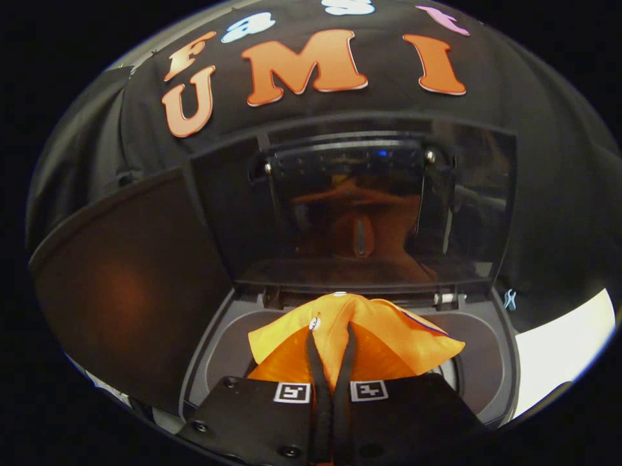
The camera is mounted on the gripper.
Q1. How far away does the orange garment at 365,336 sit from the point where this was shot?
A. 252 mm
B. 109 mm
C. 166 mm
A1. B.

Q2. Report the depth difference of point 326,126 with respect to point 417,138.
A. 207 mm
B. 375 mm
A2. B.

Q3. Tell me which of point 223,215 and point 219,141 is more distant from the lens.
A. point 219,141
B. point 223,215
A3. A.

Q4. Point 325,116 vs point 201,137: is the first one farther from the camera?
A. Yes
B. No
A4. B.

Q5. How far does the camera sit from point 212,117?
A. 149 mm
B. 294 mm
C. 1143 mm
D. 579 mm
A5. D.

